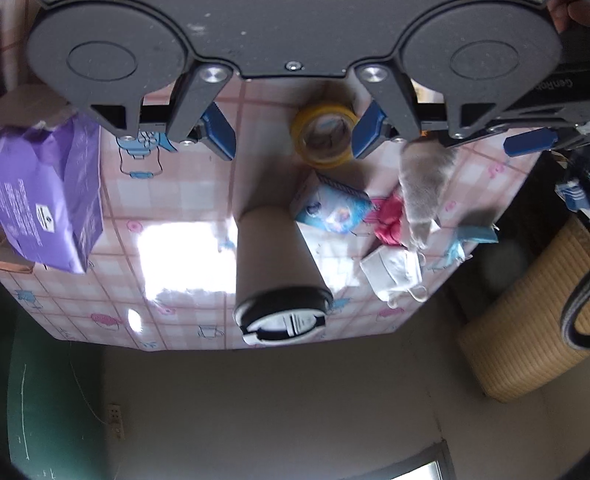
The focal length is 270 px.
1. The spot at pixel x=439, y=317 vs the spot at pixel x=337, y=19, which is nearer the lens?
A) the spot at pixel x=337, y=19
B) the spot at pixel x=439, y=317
A) the spot at pixel x=337, y=19
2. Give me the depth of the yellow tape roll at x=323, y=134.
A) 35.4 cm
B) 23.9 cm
B) 23.9 cm
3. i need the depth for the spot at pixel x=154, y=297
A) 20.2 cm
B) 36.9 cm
B) 36.9 cm
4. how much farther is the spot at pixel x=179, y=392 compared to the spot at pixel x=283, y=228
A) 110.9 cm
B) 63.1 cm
B) 63.1 cm
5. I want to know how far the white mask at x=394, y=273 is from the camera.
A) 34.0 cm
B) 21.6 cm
A) 34.0 cm
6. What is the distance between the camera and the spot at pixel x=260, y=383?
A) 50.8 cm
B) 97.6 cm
B) 97.6 cm
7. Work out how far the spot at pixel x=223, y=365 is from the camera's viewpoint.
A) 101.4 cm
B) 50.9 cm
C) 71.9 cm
A) 101.4 cm
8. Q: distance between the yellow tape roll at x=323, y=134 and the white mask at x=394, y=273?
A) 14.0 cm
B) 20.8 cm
B) 20.8 cm
